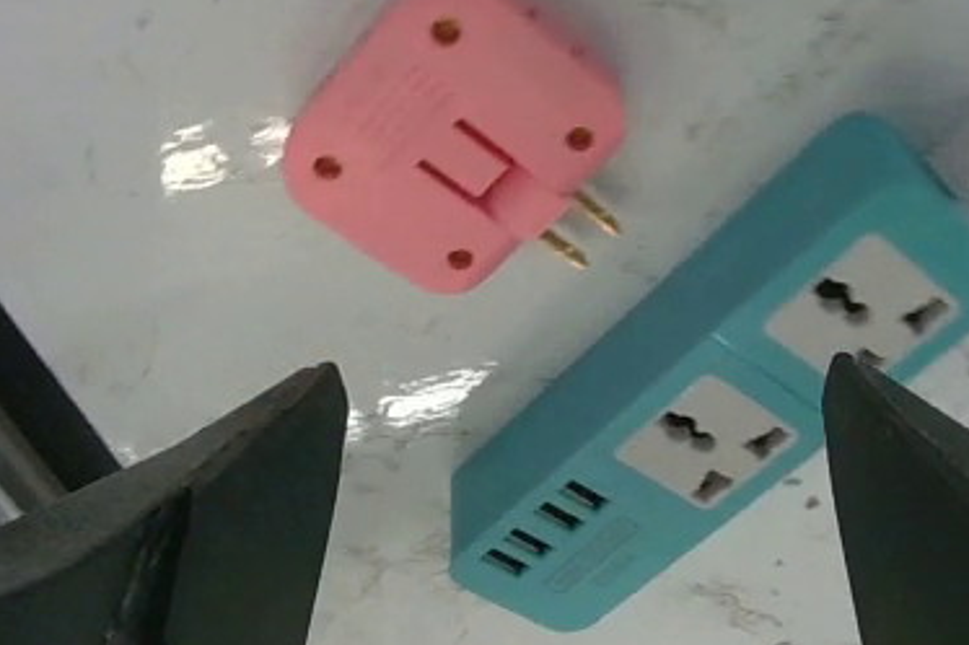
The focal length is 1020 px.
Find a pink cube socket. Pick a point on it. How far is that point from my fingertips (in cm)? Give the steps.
Where the fingertips would meet: pixel (579, 392), depth ≈ 14.9 cm
Pink cube socket: pixel (457, 133), depth ≈ 21.3 cm
Forward = object depth − fingertip depth = 21.3 − 14.9 = 6.4 cm
Right of the fingertips ≈ -2.6 cm
Down from the fingertips ≈ -4.6 cm
Distance = √(forward² + right² + down²) = √(6.4² + (-2.6)² + (-4.6)²) = 8.3 cm
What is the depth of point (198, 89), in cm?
22.1
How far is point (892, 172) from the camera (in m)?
0.214
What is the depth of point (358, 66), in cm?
20.5
